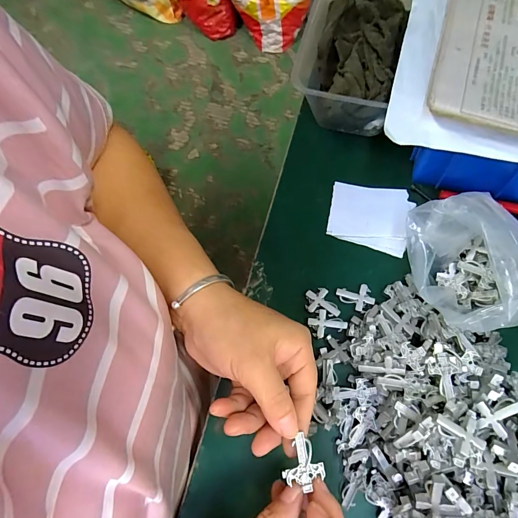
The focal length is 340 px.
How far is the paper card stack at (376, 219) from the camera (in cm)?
32.0
